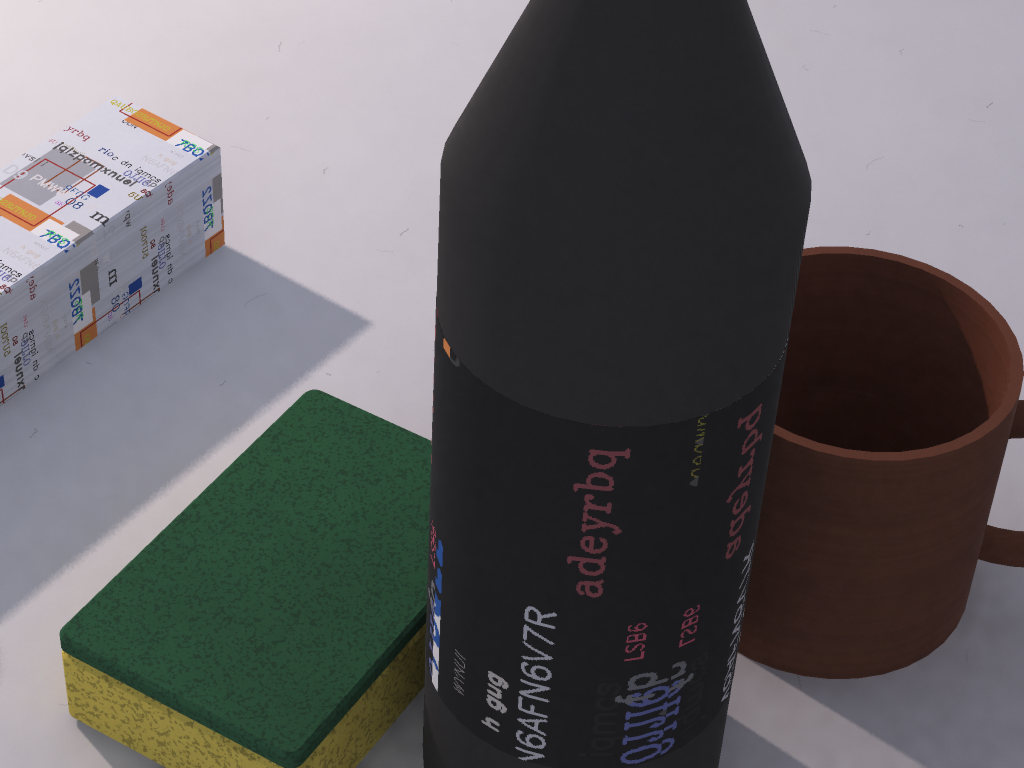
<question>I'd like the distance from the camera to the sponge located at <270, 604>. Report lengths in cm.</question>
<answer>59.6 centimeters</answer>
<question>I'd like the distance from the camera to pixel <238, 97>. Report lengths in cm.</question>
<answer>81.4 centimeters</answer>
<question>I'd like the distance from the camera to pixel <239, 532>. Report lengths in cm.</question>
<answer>61.4 centimeters</answer>
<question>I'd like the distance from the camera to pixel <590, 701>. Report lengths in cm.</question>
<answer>53.4 centimeters</answer>
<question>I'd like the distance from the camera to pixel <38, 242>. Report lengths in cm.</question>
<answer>68.7 centimeters</answer>
